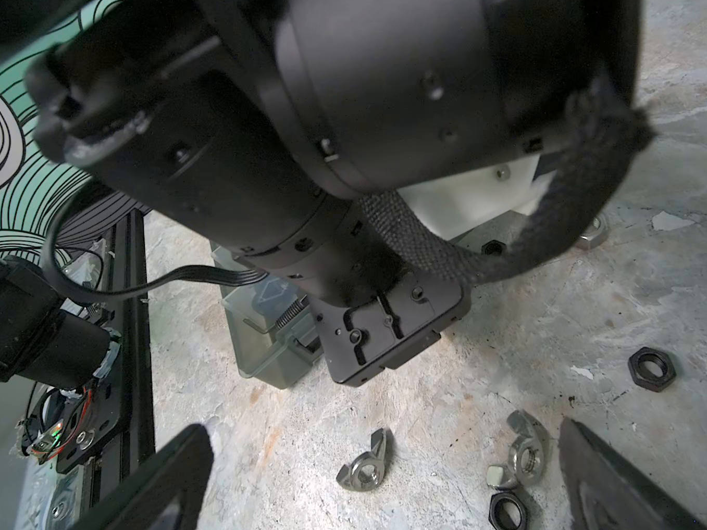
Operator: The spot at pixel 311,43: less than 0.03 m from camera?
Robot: Nope.
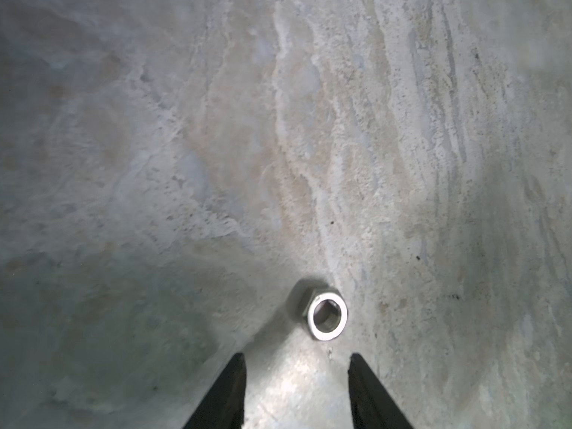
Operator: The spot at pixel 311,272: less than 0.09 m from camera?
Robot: Nope.
